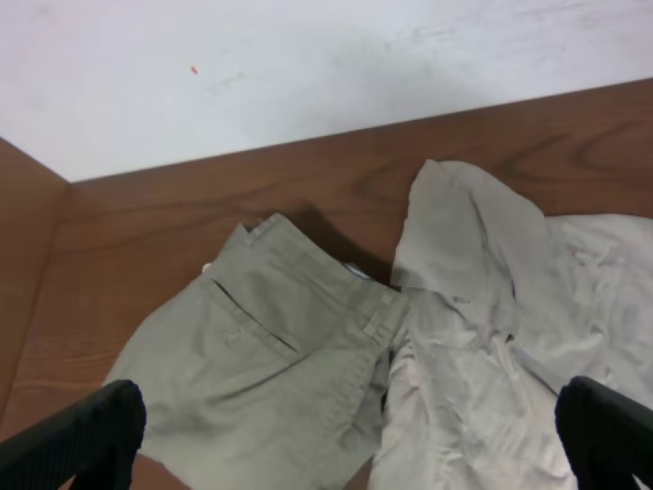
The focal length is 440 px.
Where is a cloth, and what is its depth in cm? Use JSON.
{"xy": [253, 360], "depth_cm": 42.6}
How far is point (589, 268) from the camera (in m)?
0.50
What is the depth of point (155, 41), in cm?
51.9
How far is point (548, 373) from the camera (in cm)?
47.2
